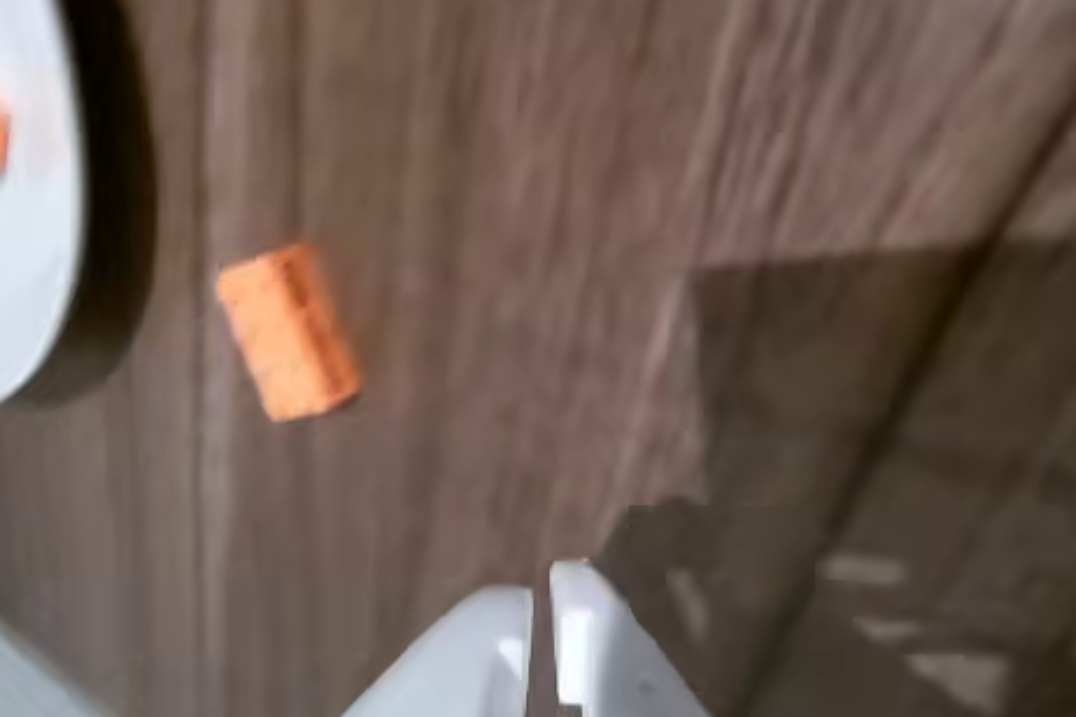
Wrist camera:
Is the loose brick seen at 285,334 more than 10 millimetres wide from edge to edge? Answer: yes
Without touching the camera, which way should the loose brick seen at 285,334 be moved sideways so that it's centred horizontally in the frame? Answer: right
